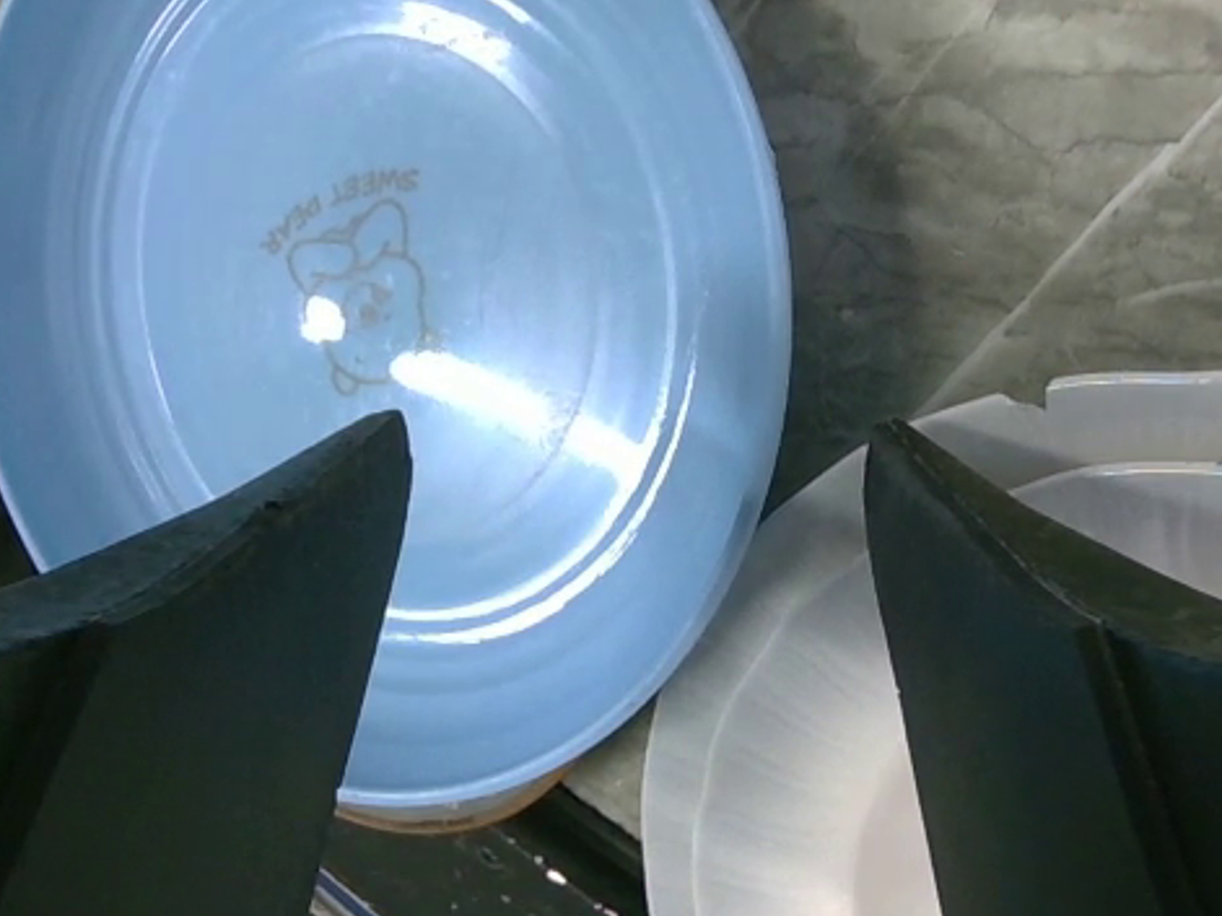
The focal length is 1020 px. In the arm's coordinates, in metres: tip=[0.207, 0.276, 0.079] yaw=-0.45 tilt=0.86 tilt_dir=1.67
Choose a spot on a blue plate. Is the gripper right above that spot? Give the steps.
Blue plate: at (361, 115)
Spot straight below the gripper: (725, 400)
Offset right in the picture ≈ -0.088 m
Offset up in the picture ≈ 0.049 m
Picture right, in the arm's axes = (cos(yaw), sin(yaw)) = (cos(-0.45), sin(-0.45)) = (0.900, -0.435)
Picture up, in the arm's axes = (-sin(yaw), cos(yaw)) = (0.435, 0.900)
Move = offset right × picture right + offset up × picture up = -0.088 × (0.900, -0.435) + 0.049 × (0.435, 0.900) = (-0.058, 0.082) m
Goal = tip + move = (0.207, 0.276) + (-0.058, 0.082) = (0.149, 0.358) m
Distance to move = √((-0.058)² + 0.082²) = 0.100 m
Lined up (within 0.02 m)? 0.100 ≥ 0.02, so no
